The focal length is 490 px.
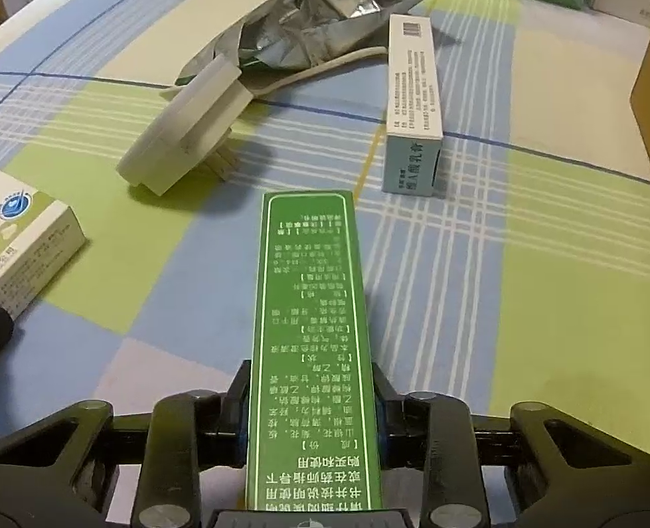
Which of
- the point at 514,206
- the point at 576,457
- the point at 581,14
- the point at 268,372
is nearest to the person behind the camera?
the point at 576,457

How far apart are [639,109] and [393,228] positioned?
21.8 centimetres

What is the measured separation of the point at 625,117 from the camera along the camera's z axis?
0.298 m

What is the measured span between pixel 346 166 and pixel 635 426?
19.0 centimetres

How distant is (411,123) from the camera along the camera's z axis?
8.83 inches

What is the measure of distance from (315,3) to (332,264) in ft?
0.745

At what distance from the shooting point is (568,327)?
0.655ft

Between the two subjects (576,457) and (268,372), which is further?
(268,372)

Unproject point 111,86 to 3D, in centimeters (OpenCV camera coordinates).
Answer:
(-15.2, -12.7, 31.8)

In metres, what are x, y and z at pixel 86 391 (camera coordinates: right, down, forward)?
(-0.095, 0.051, 0.179)

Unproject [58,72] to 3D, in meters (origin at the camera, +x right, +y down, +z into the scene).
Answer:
(-0.211, -0.153, 0.336)

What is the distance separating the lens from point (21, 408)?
0.564 feet

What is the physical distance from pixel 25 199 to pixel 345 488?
0.204 m

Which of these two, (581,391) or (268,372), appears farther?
(581,391)

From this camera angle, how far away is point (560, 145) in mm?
275

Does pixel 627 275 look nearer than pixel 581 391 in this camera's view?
No

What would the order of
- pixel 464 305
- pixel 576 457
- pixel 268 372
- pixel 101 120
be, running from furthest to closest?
pixel 101 120, pixel 464 305, pixel 268 372, pixel 576 457

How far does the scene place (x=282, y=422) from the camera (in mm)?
101

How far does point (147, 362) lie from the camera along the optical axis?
189 millimetres

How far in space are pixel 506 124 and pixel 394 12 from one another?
10.9 cm

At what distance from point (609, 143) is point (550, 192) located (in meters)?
0.078

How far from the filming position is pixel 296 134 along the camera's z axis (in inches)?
10.98

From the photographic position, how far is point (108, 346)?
0.193 metres
